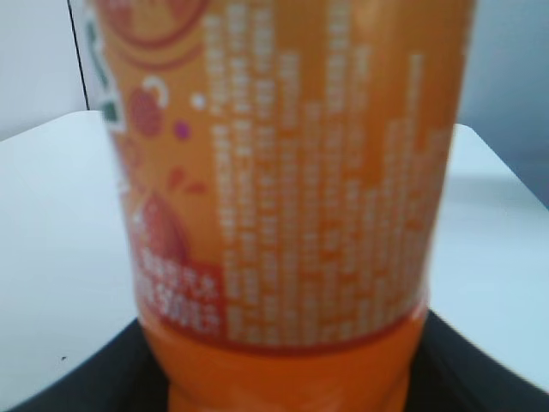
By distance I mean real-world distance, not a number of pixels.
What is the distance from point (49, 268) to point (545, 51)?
20.20 inches

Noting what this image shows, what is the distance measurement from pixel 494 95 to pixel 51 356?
19.29 inches

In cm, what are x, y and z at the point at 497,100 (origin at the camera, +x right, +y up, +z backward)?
(25.2, 10.3, -48.3)

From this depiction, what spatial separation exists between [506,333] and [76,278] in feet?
0.630

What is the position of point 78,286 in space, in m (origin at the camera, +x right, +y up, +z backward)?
(-0.092, -0.044, -0.199)

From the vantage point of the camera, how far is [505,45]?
1.485ft

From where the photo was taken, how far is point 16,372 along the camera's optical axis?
0.156 meters

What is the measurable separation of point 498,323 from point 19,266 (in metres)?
0.224

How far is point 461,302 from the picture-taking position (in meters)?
0.187

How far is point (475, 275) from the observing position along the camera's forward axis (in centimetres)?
20.4

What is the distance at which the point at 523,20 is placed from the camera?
0.444 metres

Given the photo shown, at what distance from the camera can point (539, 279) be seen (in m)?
0.205

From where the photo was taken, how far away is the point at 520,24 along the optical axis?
1.461 feet

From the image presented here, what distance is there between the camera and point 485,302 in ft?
0.616

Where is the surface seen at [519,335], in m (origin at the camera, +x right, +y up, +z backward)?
(0.099, -0.058, -0.172)

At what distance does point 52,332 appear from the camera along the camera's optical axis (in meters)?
0.174
